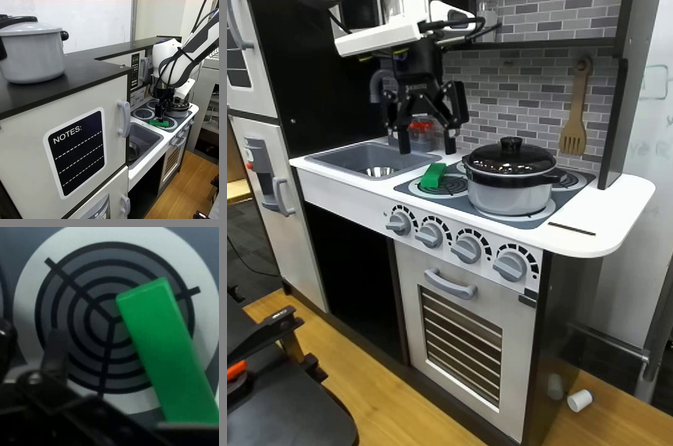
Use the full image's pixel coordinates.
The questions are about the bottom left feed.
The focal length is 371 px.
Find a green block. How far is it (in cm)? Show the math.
Pixel: (167, 352)
Endpoints: (145, 369), (194, 349)
Apparent size = sqrt((194 - 145)**2 + (369 - 349)**2) = 53 px
Physical size ~ 2.8 cm
Distance from the camera = focal length * physical size / apparent size = 371 * 2.8 / 53 = 19.6 cm
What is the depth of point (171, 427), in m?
0.10
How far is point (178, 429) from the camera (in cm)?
9.7
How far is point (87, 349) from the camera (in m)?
0.22
